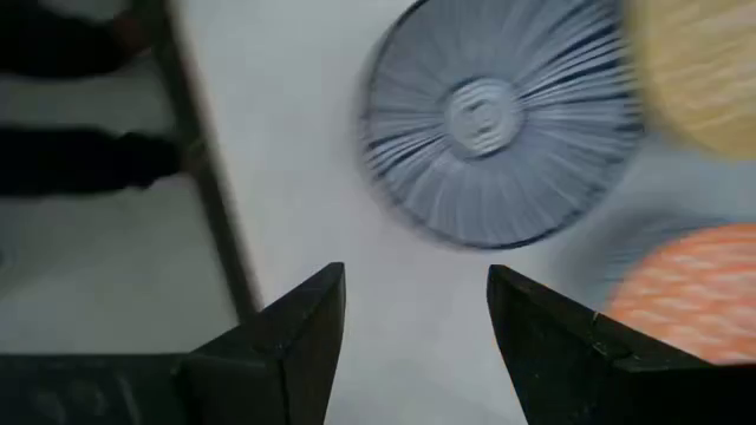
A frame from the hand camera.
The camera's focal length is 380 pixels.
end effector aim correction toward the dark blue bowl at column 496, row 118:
6.1 cm to the right, then 2.9 cm up.
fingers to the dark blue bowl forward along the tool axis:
14.3 cm.
